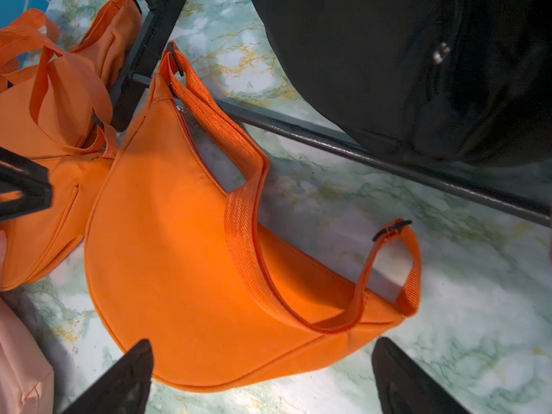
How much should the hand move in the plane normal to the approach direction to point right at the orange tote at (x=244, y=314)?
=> 0.4 in to the left / 2.7 in down
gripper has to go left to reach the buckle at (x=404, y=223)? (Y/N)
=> N
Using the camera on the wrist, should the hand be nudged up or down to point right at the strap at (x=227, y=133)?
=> Up
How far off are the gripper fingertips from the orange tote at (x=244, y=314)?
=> 4.2 in
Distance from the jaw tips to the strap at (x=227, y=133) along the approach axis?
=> 7.8 in
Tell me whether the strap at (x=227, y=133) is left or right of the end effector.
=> Left
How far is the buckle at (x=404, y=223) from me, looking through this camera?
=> 8.0 in
